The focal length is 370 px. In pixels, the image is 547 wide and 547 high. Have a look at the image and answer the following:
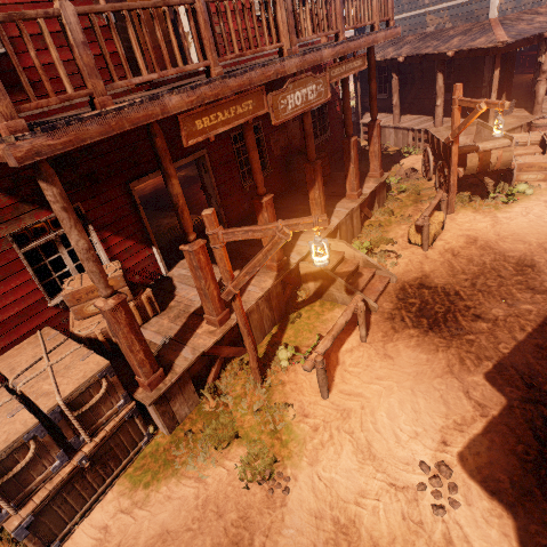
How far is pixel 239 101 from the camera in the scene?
5.56 metres

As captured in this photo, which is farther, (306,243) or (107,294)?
(306,243)

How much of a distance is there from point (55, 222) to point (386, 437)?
22.6 feet

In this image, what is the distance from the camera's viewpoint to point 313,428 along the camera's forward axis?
224 inches

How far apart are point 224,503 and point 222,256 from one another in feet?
11.2

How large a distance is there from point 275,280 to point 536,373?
4.66 meters

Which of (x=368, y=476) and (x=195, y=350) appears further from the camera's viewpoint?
(x=195, y=350)

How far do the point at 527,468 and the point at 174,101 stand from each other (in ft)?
21.0

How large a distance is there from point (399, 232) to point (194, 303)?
20.5ft

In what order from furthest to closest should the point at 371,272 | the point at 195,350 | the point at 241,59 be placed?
the point at 241,59 → the point at 371,272 → the point at 195,350

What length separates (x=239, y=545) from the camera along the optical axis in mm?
4482

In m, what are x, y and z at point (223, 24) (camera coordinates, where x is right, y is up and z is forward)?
(-0.72, 3.52, 5.21)

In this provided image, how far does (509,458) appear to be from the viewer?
484 centimetres

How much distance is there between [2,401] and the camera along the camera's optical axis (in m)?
4.76

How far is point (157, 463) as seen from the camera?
562 cm

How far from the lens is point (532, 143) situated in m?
12.3

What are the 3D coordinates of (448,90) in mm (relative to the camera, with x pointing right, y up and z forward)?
(7615, 7991, 16537)

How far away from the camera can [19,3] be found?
5.74 metres

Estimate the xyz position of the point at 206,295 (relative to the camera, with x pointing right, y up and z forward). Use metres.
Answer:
(-1.20, -0.39, 6.36)

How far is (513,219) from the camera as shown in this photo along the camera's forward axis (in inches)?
390

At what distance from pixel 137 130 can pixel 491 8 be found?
13509 millimetres

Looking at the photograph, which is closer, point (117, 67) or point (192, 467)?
point (192, 467)

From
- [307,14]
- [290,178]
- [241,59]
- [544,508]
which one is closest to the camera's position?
[544,508]
